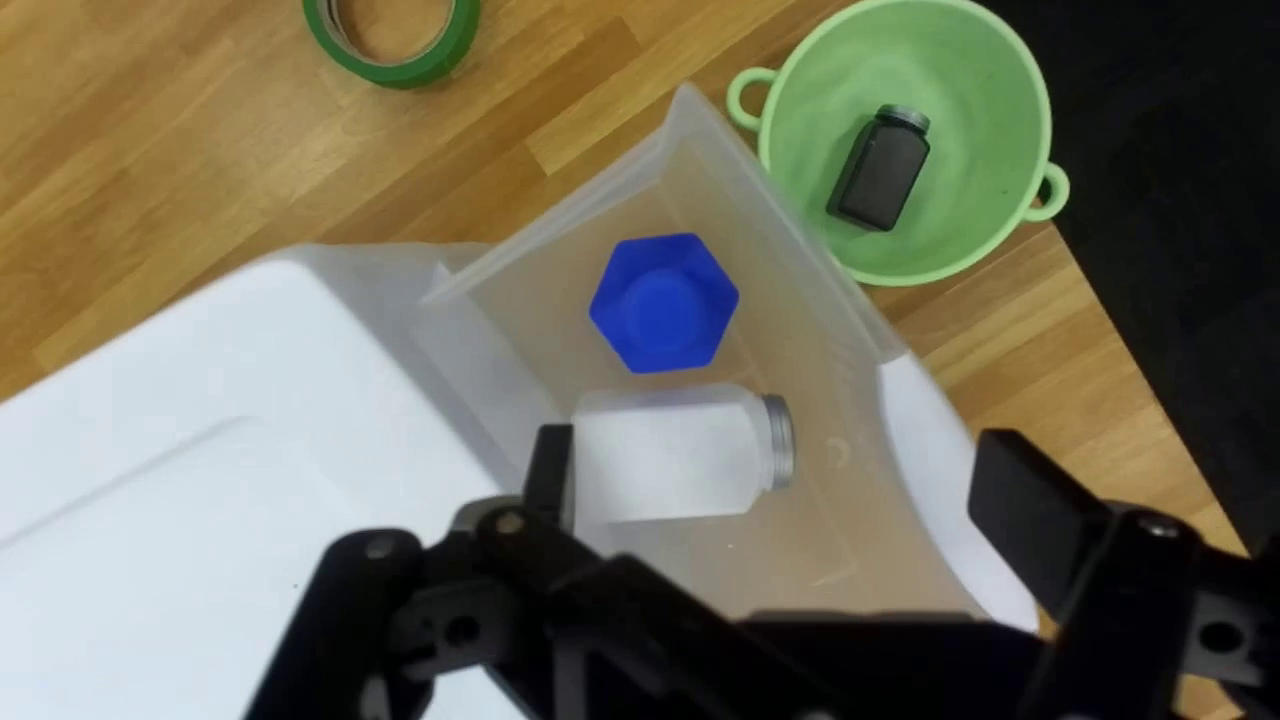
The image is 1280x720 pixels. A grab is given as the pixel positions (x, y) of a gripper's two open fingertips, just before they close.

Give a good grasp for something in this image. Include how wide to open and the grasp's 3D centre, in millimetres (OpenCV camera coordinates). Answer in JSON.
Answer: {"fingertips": [[828, 145], [917, 196]], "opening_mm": 63, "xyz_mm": [143, -118, 450]}

